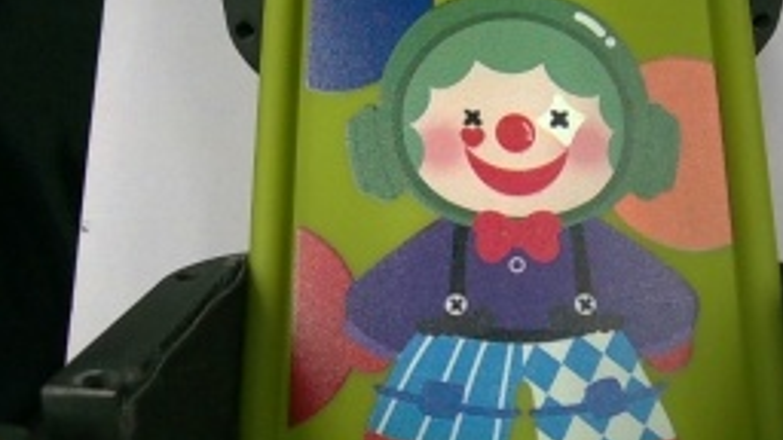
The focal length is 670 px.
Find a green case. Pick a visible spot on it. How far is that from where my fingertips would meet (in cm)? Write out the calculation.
Where the fingertips would meet: pixel (495, 295), depth ≈ 11.2 cm
Green case: pixel (518, 420), depth ≈ 7.7 cm
Ahead = object depth - fingertip depth = 7.7 - 11.2 = -3.5 cm
Right of the fingertips ≈ 0.0 cm
Down from the fingertips ≈ 1.2 cm
Straight-line distance = √(ahead² + right² + down²) = √((-3.5)² + 0.0² + 1.2²) = 3.7 cm
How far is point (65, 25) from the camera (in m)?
0.30
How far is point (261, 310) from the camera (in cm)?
7.9
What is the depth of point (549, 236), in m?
0.08
